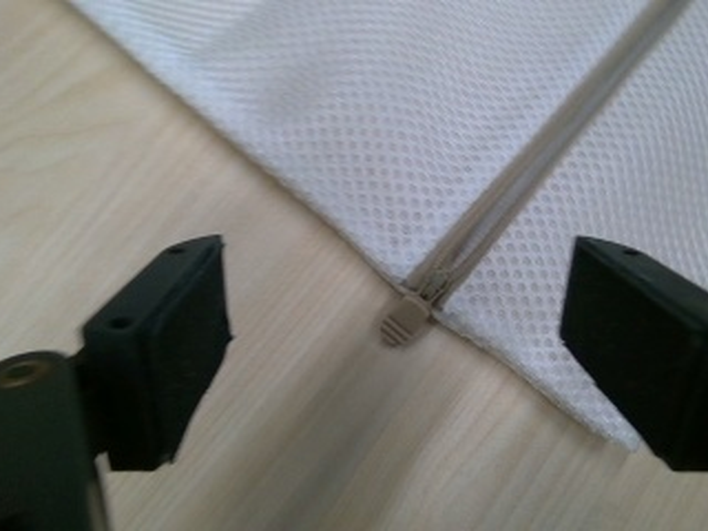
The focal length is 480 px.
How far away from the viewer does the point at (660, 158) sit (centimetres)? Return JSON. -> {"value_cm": 17.8}
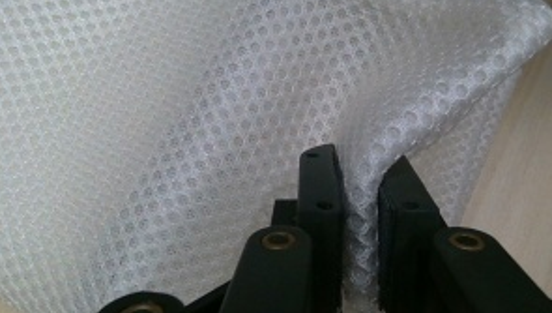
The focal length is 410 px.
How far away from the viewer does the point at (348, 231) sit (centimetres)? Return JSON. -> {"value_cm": 9.0}
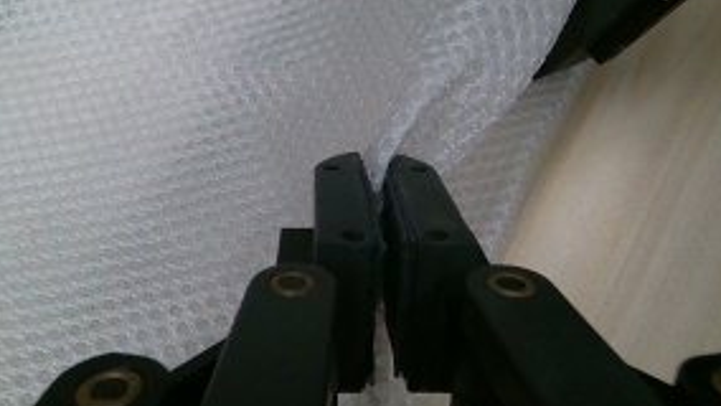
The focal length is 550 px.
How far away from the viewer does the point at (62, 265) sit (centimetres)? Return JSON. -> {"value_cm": 11.5}
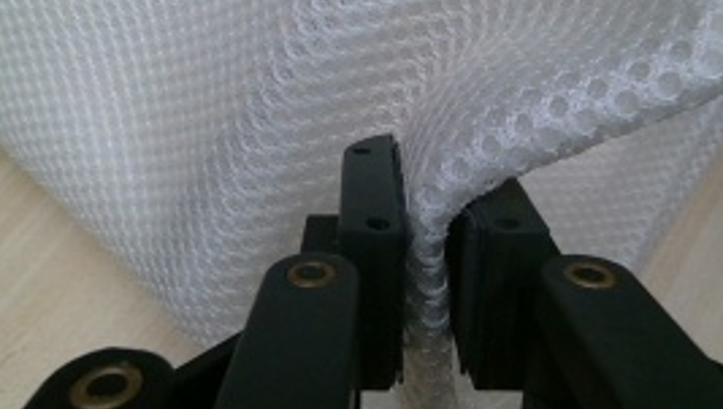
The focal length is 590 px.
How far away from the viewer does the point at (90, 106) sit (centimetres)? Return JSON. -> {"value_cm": 14.6}
